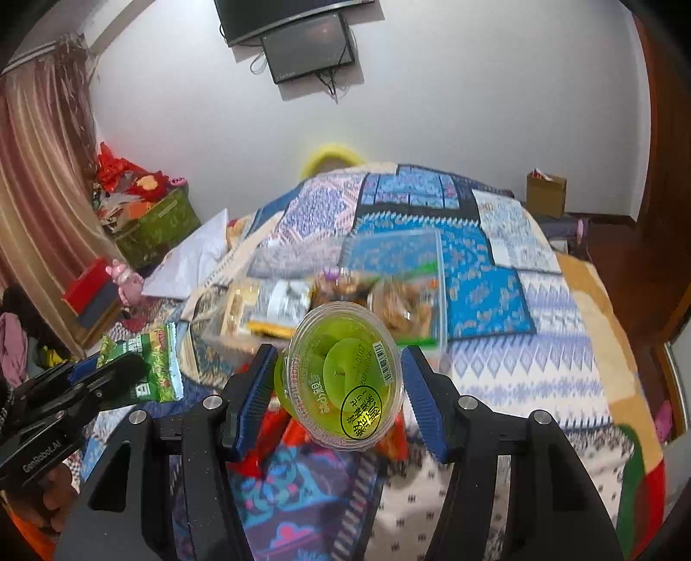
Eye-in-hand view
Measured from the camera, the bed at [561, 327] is 21.9 centimeters away.
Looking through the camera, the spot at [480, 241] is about 35.5 centimeters away.
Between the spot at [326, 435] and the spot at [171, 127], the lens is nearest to the spot at [326, 435].
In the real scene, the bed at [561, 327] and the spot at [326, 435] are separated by 28.1 centimeters, point to point.
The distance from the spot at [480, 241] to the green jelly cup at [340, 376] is 33.7 centimeters.
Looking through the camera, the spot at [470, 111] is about 96.3 centimeters away.
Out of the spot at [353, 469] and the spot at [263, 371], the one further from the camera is the spot at [353, 469].
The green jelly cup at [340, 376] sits 11.5 centimeters from the camera.
